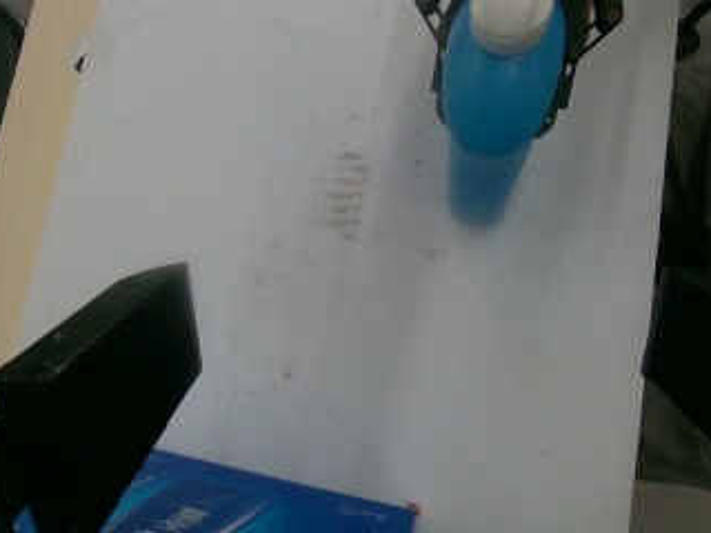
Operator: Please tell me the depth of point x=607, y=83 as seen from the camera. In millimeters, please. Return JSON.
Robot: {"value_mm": 369}
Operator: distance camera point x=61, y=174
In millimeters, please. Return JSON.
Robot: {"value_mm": 442}
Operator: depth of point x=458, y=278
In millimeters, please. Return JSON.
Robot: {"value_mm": 367}
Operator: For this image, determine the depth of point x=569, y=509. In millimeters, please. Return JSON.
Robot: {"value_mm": 330}
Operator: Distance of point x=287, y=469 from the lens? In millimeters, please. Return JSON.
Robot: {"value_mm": 367}
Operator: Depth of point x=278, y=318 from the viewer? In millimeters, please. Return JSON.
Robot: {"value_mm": 386}
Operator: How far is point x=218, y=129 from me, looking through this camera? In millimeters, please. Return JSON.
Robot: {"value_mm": 420}
